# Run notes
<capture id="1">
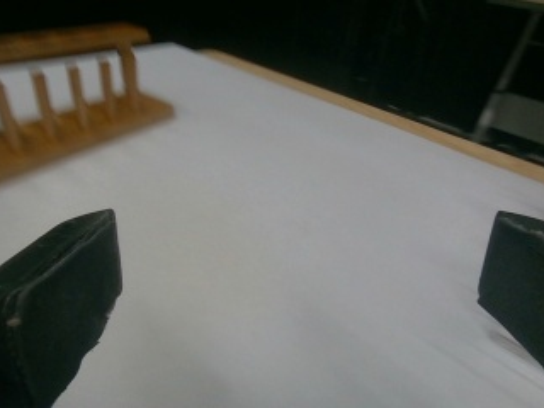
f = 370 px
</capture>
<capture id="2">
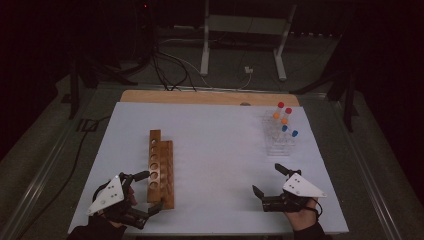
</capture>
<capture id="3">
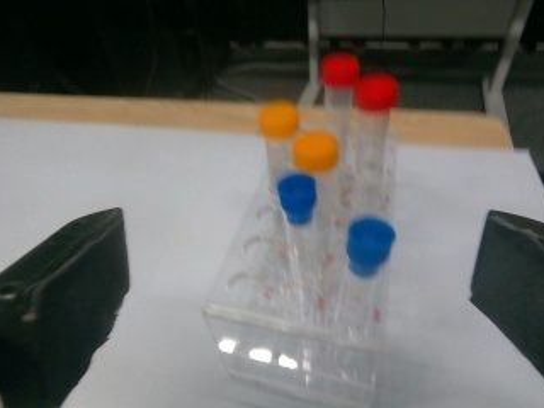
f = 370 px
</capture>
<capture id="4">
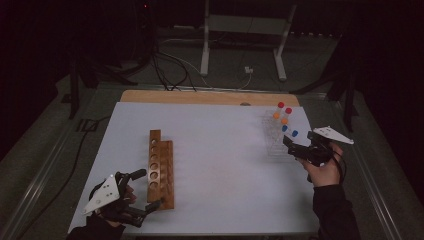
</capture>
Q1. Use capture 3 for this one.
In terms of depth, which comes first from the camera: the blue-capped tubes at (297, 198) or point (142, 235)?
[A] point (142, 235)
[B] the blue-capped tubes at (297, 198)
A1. [B]

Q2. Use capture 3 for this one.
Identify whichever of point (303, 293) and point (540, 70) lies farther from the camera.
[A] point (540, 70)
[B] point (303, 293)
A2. [A]

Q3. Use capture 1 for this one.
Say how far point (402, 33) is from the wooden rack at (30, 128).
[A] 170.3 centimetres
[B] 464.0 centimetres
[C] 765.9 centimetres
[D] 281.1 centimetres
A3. [A]

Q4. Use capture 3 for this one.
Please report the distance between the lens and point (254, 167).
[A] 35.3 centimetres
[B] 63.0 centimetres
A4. [A]

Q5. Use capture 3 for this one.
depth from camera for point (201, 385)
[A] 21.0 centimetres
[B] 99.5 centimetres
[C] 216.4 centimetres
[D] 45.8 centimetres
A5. [A]

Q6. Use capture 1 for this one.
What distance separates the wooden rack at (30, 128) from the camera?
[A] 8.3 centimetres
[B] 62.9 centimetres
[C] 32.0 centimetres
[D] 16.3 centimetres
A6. [C]

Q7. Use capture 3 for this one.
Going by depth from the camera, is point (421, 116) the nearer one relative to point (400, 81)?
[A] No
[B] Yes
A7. [B]

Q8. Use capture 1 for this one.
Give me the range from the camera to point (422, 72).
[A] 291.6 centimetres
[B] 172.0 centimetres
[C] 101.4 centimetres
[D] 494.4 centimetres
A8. [B]

